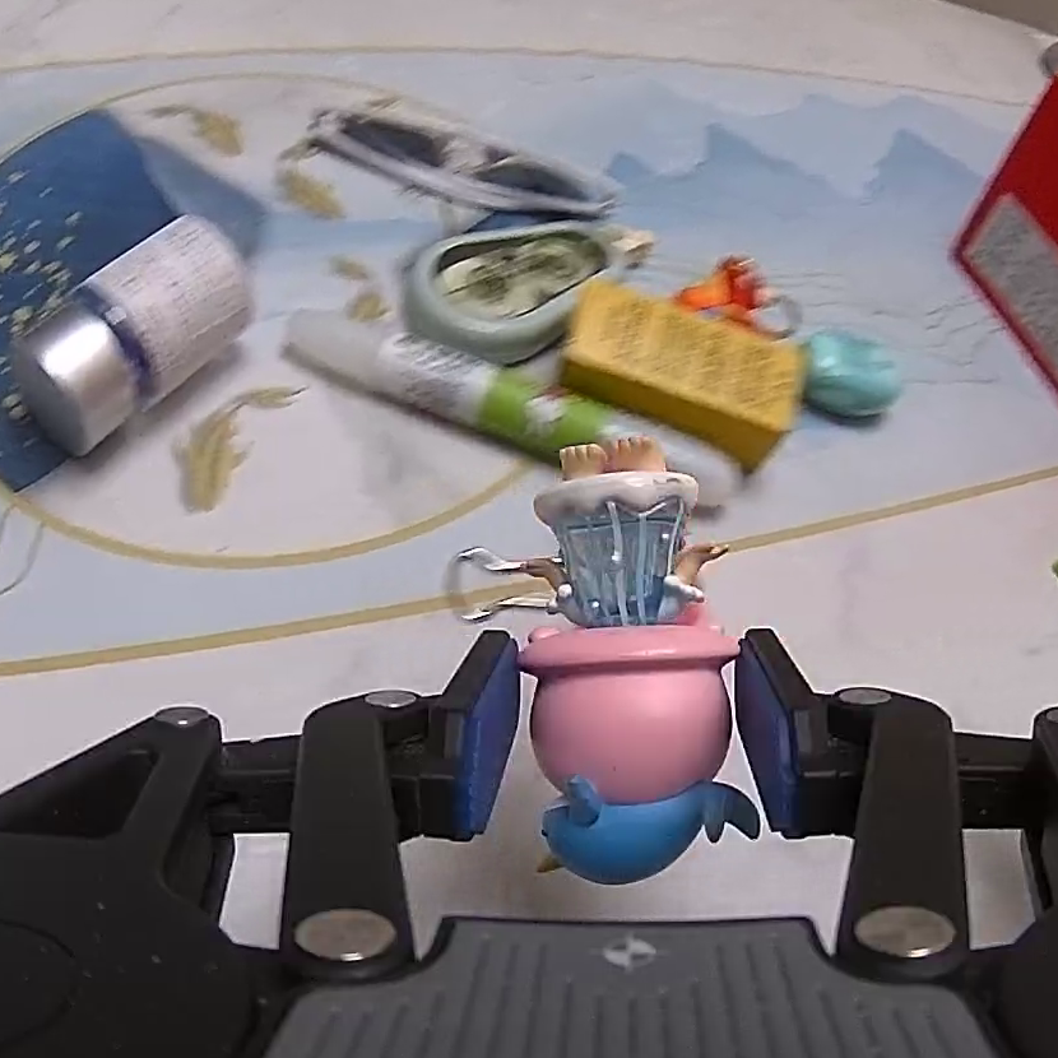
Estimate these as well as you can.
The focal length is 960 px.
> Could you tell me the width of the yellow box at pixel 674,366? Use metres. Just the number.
0.037
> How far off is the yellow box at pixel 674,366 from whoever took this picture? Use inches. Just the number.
11.4
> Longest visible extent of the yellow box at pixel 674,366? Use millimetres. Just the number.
74
